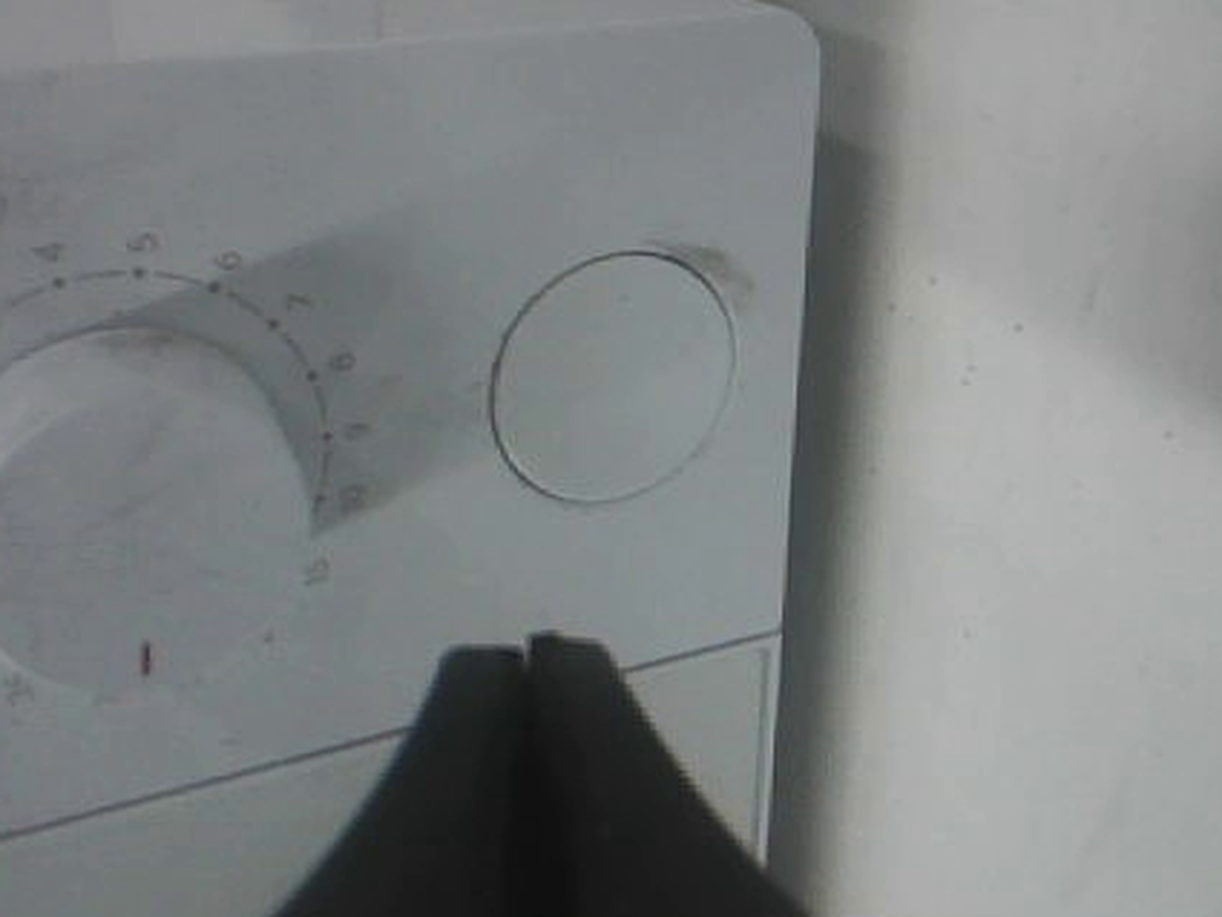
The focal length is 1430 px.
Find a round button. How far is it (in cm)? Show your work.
Position in the image: (611, 378)
Edges: (521, 470), (706, 285)
Size in pixels = √((706 - 521)² + (470 - 285)²) = 262 px
True size ≈ 3.4 cm
Depth = focal length × true size / size in pixels = 1430 × 3.4 / 262 = 18.6 cm
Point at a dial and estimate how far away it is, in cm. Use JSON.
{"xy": [136, 501], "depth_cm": 14.8}
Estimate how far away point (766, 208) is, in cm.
18.6
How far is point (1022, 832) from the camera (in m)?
0.20
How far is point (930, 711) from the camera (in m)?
0.21
